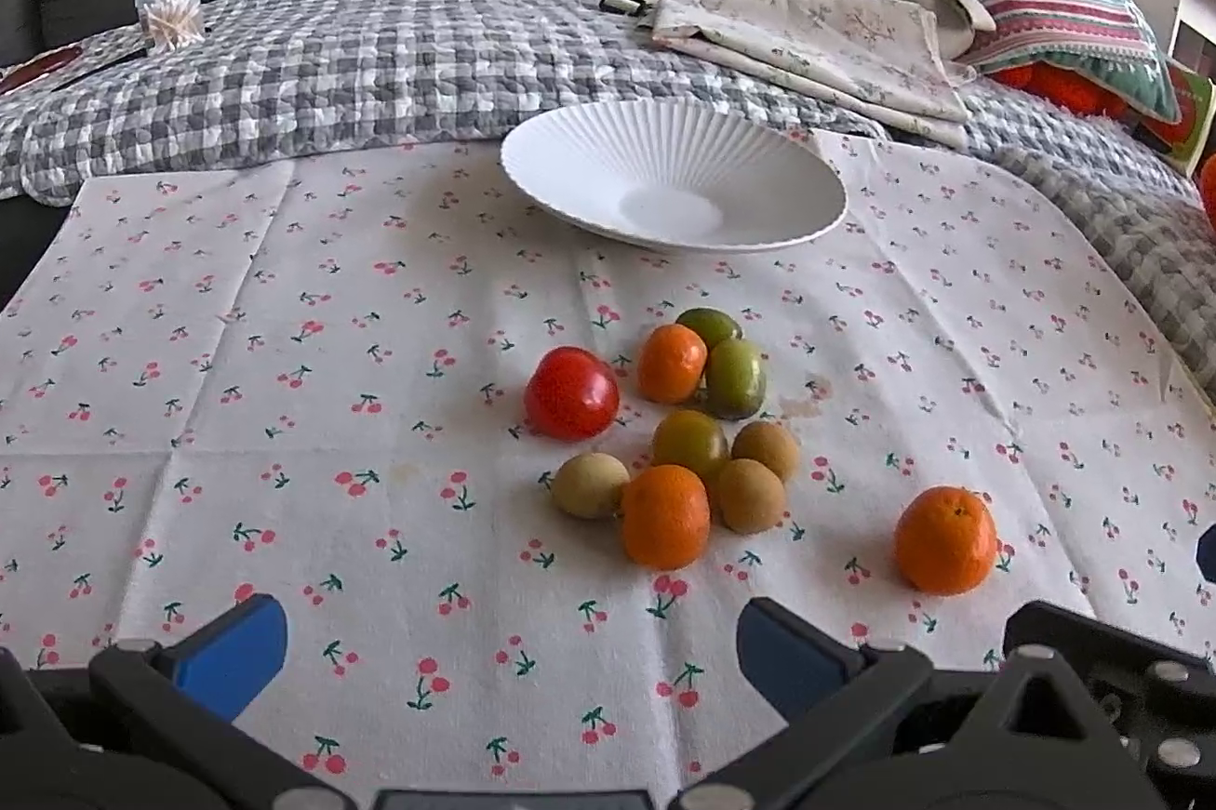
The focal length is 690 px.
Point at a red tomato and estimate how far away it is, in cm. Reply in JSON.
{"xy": [569, 391], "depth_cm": 27.2}
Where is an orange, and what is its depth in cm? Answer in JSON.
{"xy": [947, 542], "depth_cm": 21.0}
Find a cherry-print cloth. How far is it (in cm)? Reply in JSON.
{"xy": [265, 378], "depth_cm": 31.7}
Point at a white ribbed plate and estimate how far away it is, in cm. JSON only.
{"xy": [648, 172], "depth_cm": 43.7}
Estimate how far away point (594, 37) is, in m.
0.527
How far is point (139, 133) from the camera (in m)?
0.459
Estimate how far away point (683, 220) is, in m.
0.406
